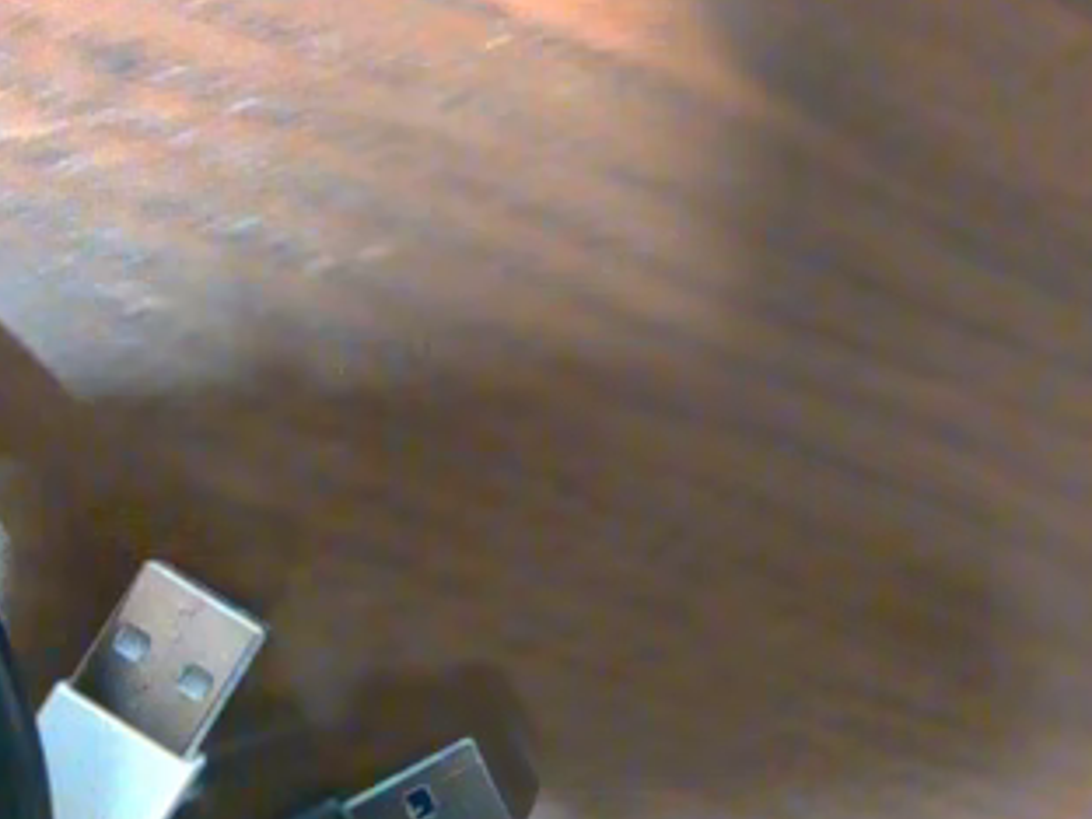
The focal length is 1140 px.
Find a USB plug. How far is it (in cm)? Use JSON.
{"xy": [127, 719], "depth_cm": 9.4}
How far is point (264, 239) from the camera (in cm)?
9.6
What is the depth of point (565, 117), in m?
0.097
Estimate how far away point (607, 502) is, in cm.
10.0
